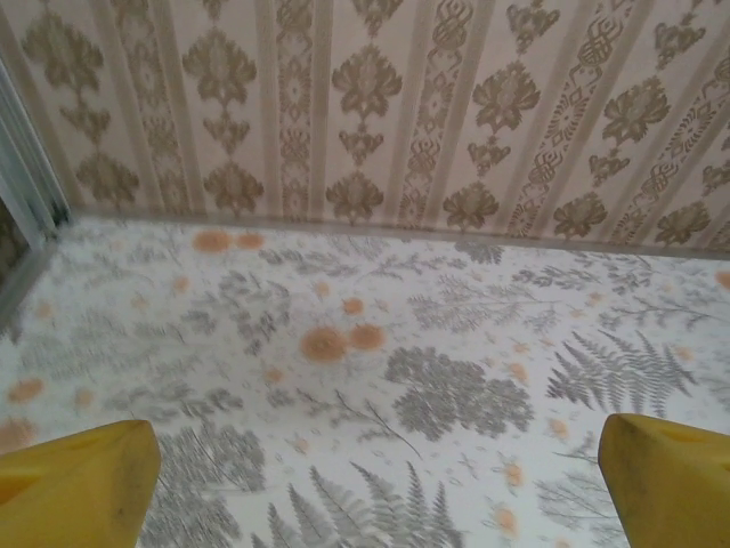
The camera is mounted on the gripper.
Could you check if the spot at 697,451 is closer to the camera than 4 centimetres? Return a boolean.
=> false
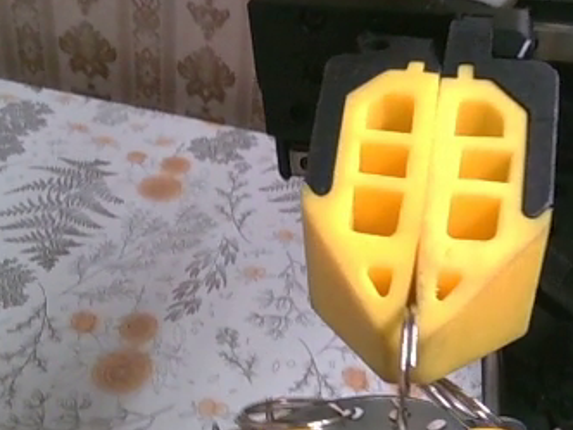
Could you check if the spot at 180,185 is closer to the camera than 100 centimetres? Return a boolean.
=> true
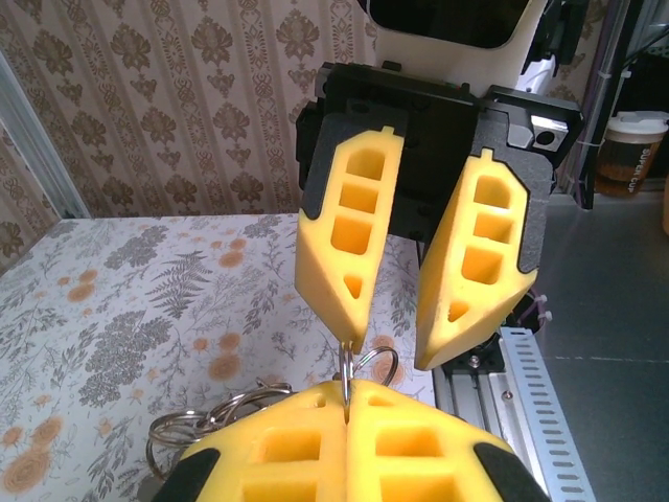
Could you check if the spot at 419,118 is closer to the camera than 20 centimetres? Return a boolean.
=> true
